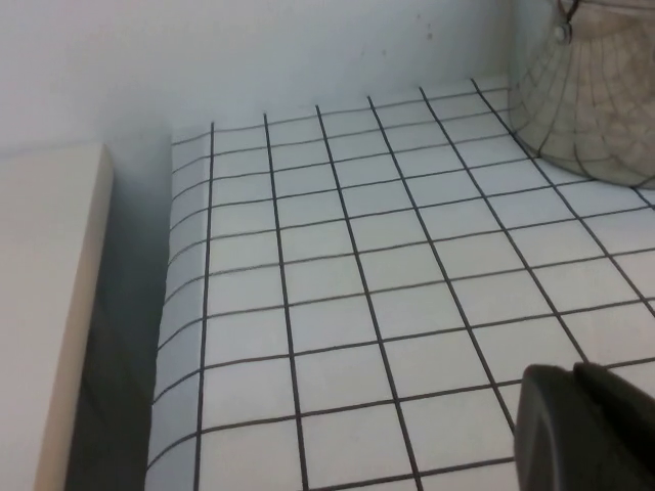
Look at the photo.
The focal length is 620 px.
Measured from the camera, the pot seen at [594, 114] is 41.9 cm away.
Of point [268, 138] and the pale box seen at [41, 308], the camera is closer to the pale box seen at [41, 308].
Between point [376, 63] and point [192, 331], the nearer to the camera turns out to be point [192, 331].
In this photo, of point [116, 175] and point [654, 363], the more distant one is point [116, 175].
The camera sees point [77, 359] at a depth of 39.5 cm.
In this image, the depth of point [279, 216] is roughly 45.8 cm.
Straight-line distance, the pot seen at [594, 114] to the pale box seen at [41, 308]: 39.0 cm.
